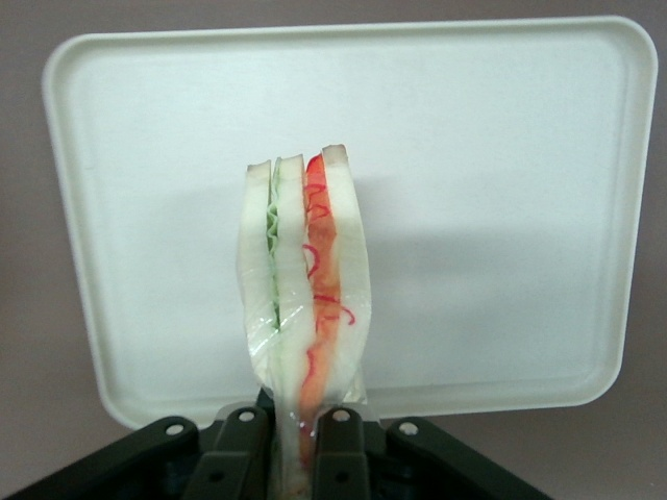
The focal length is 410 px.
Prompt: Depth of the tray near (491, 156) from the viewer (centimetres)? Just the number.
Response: 26.9

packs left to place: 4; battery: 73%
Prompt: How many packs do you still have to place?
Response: I still have 4 packs to place.

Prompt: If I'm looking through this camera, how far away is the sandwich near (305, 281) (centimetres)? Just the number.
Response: 13.8

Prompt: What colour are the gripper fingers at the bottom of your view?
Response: The gripper fingers are black.

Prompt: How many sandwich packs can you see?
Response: I can see one sandwich pack.

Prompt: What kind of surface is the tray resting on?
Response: It is resting on a plain, greyish-brown surface.

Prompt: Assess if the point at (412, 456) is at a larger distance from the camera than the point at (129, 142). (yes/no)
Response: No

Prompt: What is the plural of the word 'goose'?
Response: The plural of 'goose' is 'geese'.

